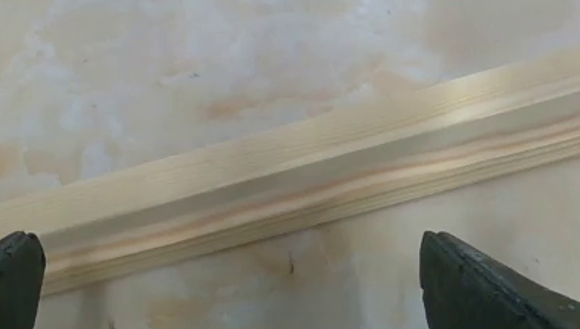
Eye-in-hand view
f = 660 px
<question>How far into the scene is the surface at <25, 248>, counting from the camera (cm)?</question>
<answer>13.6 centimetres</answer>
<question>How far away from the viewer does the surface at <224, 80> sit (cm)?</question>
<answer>22.8 centimetres</answer>
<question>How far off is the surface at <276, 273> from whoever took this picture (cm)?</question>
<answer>19.5 centimetres</answer>
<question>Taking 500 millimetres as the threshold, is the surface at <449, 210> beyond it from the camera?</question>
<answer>no</answer>
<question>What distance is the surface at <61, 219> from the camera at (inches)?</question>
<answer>6.3 inches</answer>
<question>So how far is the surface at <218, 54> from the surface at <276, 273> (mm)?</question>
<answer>83 millimetres</answer>
